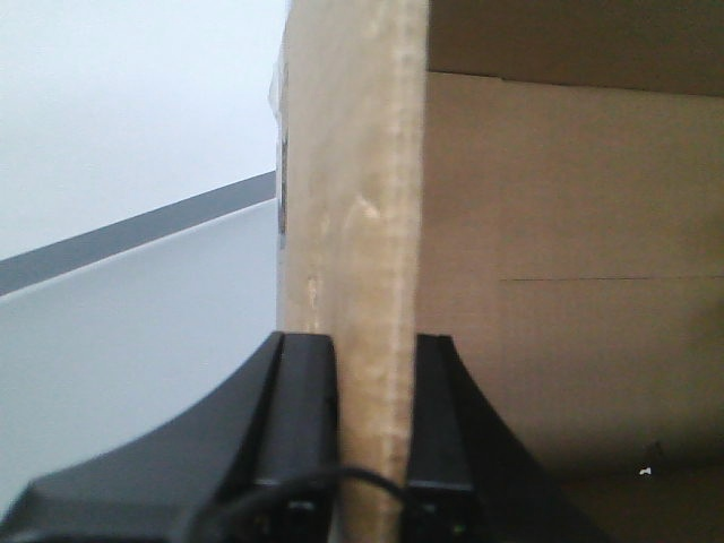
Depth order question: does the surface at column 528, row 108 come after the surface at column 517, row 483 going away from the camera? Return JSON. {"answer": true}
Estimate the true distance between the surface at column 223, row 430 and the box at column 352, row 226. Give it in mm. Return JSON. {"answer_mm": 37}
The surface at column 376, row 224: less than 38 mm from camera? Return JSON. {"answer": false}
